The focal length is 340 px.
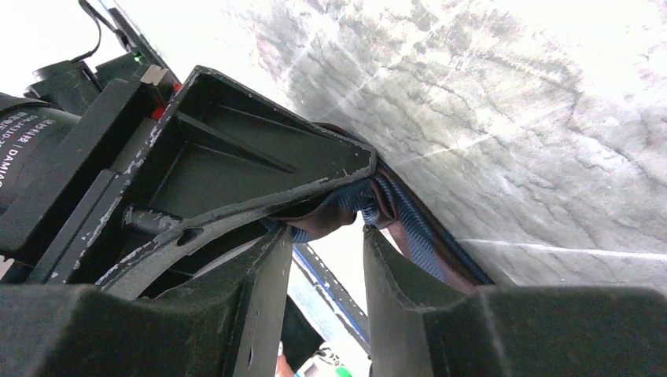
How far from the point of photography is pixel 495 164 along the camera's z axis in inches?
4.06

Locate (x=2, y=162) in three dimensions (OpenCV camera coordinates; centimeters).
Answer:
(-11.2, -0.8, 11.2)

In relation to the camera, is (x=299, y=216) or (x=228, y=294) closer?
(x=228, y=294)

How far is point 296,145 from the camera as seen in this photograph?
14.2cm

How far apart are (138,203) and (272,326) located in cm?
6.0

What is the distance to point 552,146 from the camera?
0.279ft

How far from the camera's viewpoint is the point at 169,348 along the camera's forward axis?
0.158 feet

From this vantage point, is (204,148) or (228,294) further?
(204,148)

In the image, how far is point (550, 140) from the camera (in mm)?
85

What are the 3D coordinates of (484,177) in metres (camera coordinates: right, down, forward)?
(0.047, -0.003, 0.110)

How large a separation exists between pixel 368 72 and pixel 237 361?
10.1cm

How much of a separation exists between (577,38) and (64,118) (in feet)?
0.540

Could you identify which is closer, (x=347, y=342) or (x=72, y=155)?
(x=72, y=155)

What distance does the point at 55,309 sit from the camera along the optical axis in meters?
0.032

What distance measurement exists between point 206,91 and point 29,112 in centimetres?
6.3

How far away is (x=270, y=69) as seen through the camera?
0.190 metres

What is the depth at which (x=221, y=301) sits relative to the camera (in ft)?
0.211

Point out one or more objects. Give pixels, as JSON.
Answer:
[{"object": "bunched tie", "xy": [346, 206]}]
